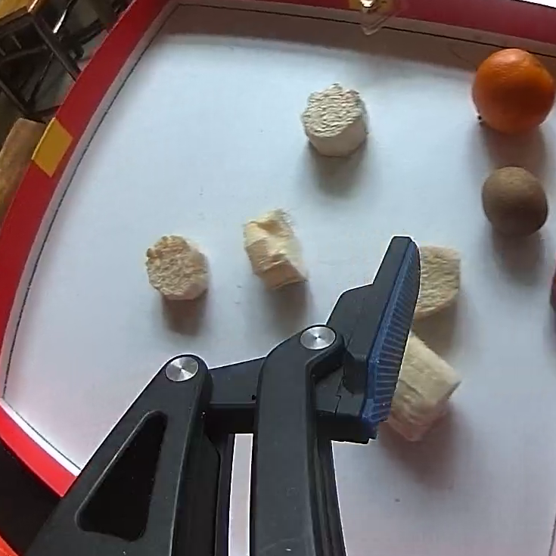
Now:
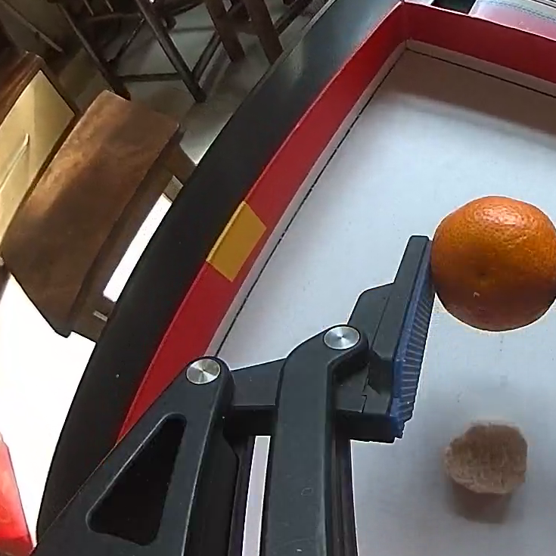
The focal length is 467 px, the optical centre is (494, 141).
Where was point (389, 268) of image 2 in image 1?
[145, 152]
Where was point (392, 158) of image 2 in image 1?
[157, 79]
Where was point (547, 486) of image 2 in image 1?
[230, 302]
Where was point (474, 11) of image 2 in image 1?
out of view
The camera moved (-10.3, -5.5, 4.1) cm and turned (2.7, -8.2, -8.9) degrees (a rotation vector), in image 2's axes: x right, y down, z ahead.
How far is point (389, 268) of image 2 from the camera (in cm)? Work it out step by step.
In image 1: (145, 152)
Lens distortion: too large to triangulate
Estimated depth ≈ 15.9 cm
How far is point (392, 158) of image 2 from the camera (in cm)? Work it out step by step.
In image 1: (157, 79)
Lens distortion: too large to triangulate
Estimated depth ≈ 18.5 cm
